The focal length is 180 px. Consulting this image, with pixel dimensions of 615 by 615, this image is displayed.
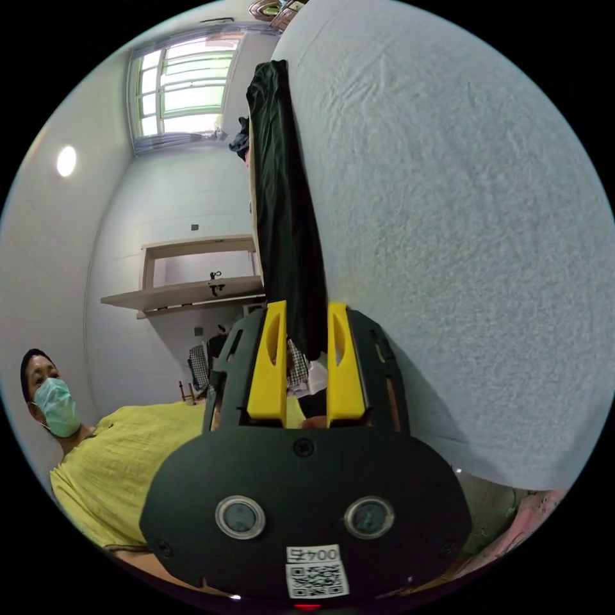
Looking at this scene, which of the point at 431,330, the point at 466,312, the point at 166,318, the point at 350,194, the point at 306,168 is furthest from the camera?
the point at 166,318

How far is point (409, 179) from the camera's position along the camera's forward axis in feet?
0.448

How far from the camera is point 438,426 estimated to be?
139 mm

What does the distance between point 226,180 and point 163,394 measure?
4.542 metres

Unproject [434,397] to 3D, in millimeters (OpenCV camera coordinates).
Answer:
(128, 85, 148)

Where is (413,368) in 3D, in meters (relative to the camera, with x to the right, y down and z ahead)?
(0.114, 0.058, 0.173)

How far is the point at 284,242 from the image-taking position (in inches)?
17.64

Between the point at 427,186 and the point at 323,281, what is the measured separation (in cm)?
22.7

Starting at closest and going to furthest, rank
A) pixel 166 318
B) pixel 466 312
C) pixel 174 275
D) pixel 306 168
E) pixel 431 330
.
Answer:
1. pixel 466 312
2. pixel 431 330
3. pixel 306 168
4. pixel 166 318
5. pixel 174 275

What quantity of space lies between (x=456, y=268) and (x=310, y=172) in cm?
34.2

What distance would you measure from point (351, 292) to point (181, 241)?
3876 mm

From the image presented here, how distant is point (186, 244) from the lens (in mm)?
2922

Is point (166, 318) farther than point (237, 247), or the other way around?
point (237, 247)

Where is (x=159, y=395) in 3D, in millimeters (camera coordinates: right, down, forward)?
(-2577, 1393, 2274)

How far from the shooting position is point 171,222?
2.750m

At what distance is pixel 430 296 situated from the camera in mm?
147

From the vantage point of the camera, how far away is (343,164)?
22.0cm

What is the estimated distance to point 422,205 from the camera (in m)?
0.134

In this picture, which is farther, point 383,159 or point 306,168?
point 306,168

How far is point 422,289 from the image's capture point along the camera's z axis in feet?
0.504

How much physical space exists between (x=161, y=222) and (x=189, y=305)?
75.85 inches

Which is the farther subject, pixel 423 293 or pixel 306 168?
pixel 306 168

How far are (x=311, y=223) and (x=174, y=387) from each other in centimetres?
341.5
